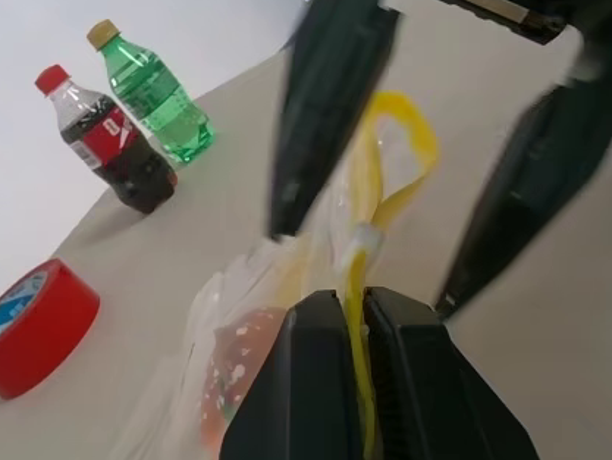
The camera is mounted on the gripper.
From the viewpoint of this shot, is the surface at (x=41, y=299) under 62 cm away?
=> yep
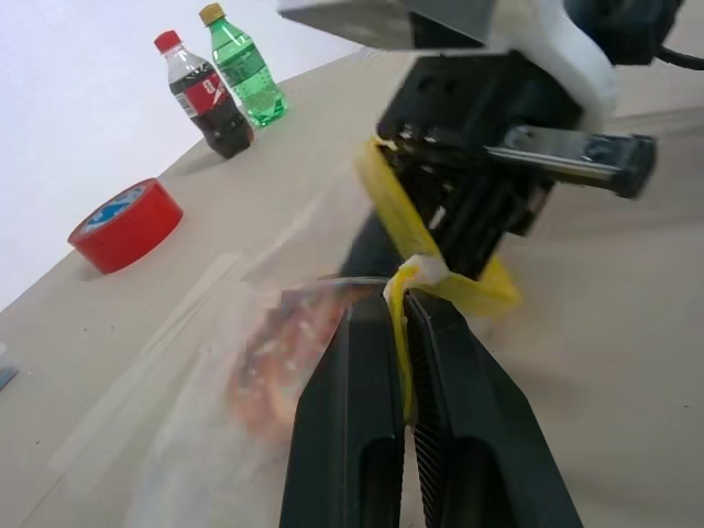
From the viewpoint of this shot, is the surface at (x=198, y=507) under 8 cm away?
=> nope
